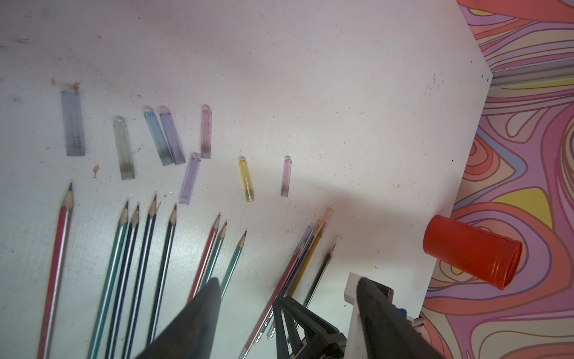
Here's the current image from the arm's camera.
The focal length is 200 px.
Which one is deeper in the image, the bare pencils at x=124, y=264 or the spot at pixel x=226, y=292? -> spot at pixel x=226, y=292
